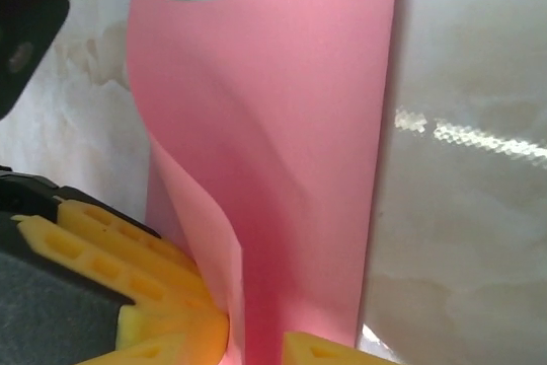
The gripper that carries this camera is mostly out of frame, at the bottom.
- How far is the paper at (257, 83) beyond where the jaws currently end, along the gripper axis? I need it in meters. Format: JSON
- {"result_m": 0.051}
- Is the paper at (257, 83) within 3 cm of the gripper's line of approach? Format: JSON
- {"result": false}
